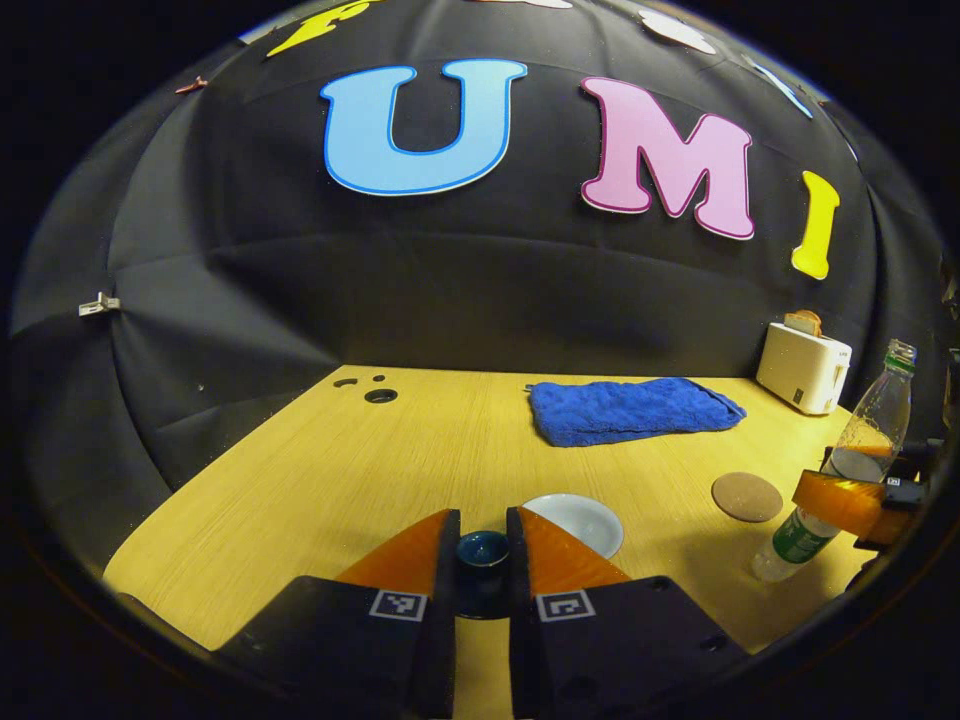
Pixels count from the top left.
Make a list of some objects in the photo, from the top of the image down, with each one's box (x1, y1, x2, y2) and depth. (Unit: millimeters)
- blue towel: [529, 378, 746, 447], 421 mm
- white plate: [523, 493, 624, 559], 209 mm

